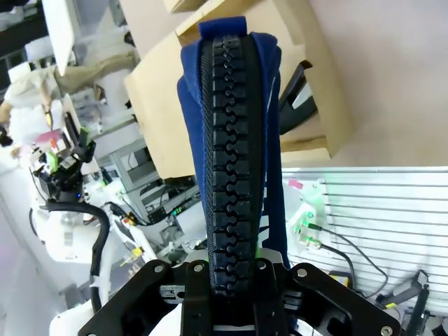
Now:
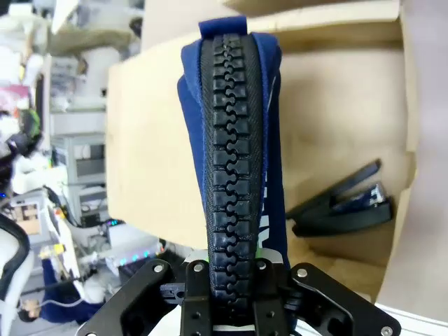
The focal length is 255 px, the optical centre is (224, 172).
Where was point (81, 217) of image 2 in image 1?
[148, 215]
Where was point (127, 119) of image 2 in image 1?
[149, 106]
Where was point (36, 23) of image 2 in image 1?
[42, 75]
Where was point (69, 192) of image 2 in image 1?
[130, 198]
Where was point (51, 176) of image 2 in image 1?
[108, 192]
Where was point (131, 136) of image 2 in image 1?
[155, 116]
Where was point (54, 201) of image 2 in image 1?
[119, 215]
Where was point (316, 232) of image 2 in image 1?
[290, 126]
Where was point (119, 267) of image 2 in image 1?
[196, 249]
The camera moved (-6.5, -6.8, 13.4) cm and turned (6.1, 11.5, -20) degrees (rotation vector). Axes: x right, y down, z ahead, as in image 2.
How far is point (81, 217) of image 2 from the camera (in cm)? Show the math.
Same point in image 1: (148, 215)
Lens distortion: too large to triangulate
Estimated depth ≈ 162.3 cm
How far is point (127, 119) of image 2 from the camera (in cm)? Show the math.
Same point in image 1: (149, 106)
Lens distortion: too large to triangulate
Estimated depth ≈ 32.9 cm
